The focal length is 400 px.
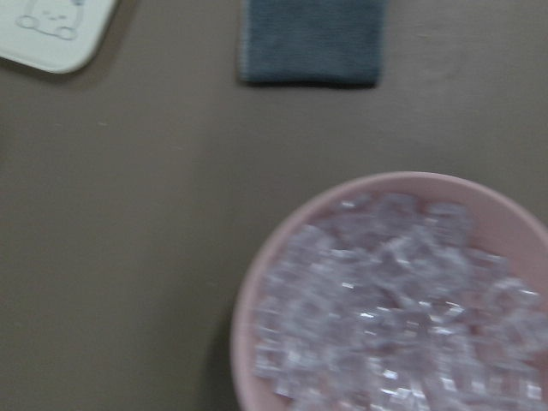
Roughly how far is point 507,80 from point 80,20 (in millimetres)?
393

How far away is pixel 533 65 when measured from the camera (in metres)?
0.347

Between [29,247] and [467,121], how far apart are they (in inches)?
15.93

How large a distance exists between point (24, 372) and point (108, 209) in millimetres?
157

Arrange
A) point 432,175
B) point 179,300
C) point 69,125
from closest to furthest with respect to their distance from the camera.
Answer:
point 432,175
point 179,300
point 69,125

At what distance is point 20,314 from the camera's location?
34.8cm

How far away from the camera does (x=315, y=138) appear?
13.81 inches

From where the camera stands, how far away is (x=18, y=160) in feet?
1.194

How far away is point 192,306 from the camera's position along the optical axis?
1.114 feet

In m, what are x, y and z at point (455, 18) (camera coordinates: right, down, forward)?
(0.163, -0.168, 0.357)

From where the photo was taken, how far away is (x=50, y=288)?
1.147 feet

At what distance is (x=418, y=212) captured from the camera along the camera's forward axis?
0.275m

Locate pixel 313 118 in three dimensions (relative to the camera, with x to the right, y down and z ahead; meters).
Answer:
(0.035, -0.076, 0.353)

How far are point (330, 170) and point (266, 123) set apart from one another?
7.1 cm

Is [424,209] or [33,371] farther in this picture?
[33,371]

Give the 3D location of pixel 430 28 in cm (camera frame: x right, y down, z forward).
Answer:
(14.0, -15.9, 35.7)

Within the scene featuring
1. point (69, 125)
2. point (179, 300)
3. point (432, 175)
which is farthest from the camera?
point (69, 125)

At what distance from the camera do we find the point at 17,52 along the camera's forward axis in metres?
0.371

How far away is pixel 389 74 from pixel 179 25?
197 millimetres

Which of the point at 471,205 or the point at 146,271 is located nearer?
the point at 471,205

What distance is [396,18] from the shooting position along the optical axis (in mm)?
360

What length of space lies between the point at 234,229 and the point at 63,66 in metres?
0.220

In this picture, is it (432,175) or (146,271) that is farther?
(146,271)
